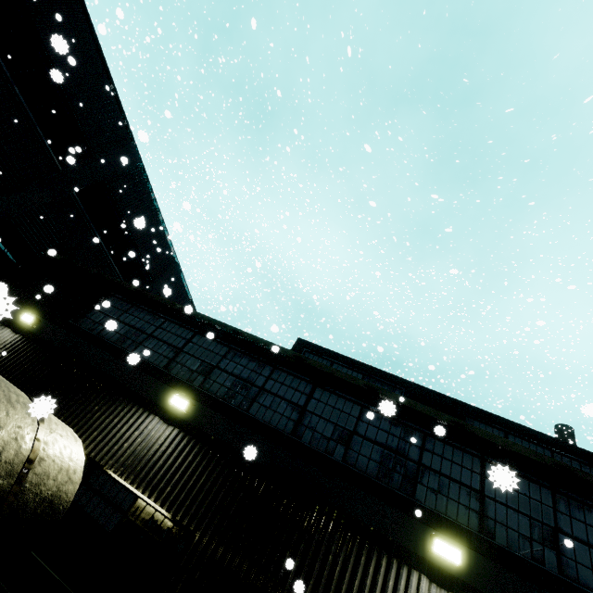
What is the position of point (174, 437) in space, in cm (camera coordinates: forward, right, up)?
(655, -269, -312)

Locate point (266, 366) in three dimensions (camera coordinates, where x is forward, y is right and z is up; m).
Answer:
(8.00, -0.81, -1.89)

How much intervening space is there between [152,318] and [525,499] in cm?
1020

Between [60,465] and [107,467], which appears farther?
[107,467]

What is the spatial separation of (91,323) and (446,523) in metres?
10.4

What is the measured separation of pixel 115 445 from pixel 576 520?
30.4ft

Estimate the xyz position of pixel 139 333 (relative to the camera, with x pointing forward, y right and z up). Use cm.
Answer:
(889, -471, -110)

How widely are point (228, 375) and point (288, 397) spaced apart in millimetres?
1710

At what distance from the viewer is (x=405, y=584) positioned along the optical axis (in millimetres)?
4844

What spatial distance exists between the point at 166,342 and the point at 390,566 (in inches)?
285

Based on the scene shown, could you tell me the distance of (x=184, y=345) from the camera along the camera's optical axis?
28.0 ft

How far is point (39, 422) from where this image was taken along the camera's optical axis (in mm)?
3934

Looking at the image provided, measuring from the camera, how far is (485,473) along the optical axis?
6.09 metres

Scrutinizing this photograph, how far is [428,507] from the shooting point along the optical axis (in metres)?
5.63

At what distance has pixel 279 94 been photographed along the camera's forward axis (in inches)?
306

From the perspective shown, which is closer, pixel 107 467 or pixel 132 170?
pixel 107 467

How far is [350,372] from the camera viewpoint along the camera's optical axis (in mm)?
11258

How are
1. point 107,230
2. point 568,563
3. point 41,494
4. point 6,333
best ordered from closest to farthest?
point 41,494 → point 568,563 → point 6,333 → point 107,230

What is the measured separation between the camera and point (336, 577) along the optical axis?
4910mm

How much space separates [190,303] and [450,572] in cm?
2299

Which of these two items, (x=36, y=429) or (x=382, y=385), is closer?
(x=36, y=429)

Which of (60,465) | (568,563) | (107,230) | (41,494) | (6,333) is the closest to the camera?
(41,494)

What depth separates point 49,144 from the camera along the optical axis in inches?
509
